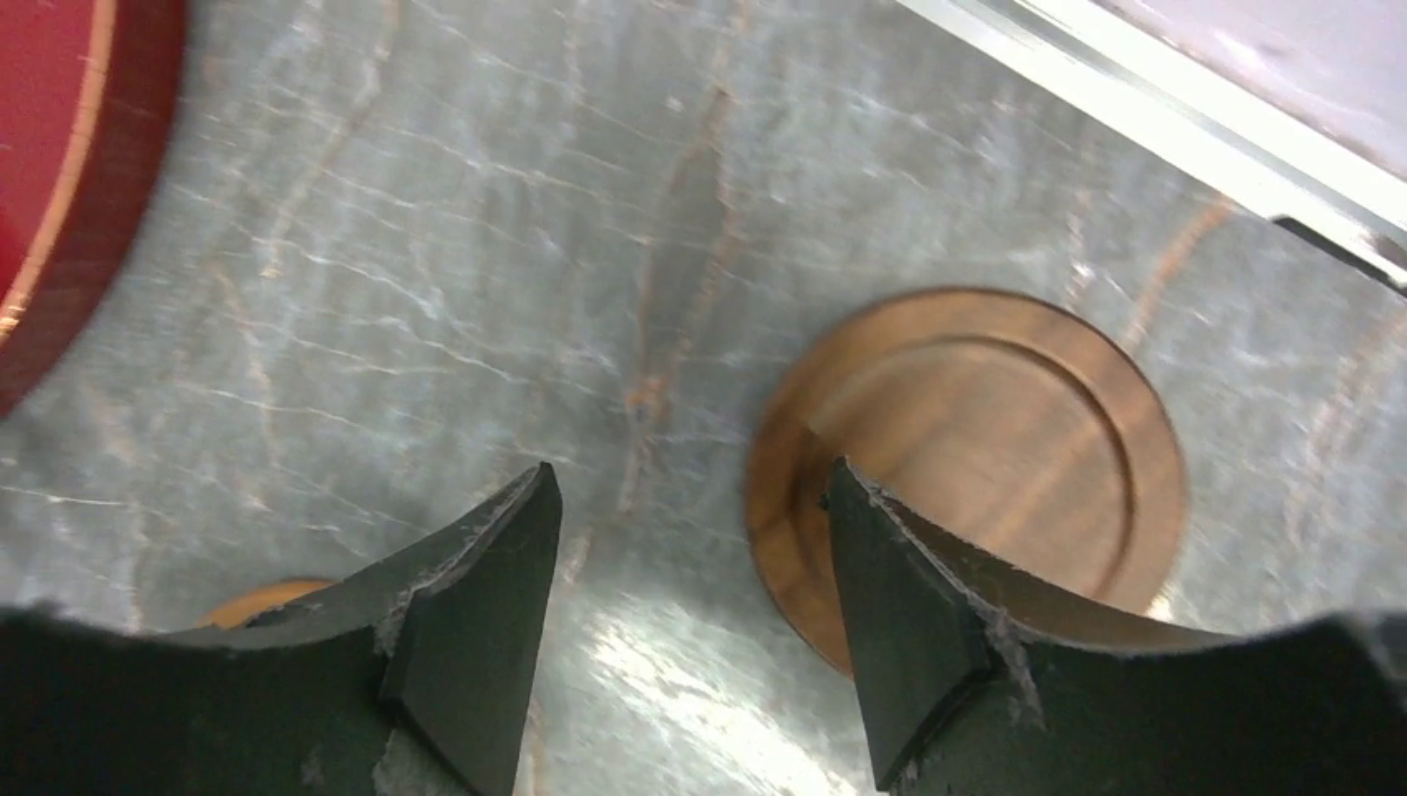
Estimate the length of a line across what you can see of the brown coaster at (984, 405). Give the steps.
Real size ≈ 8.8 cm
Edge pixels: (748, 511), (1168, 423)
Size in pixels = √((1168 - 748)² + (511 - 423)²) = 429 px
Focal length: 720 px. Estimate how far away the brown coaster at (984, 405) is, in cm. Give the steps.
Depth = focal length × real size / size in pixels = 720 × 8.8 / 429 = 14.8 cm
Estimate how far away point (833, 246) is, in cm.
15.7
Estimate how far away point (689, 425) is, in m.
0.164
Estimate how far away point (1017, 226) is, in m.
0.152
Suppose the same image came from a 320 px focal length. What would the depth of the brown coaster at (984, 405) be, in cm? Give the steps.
Depth = focal length × real size / size in pixels = 320 × 8.8 / 429 = 6.6 cm
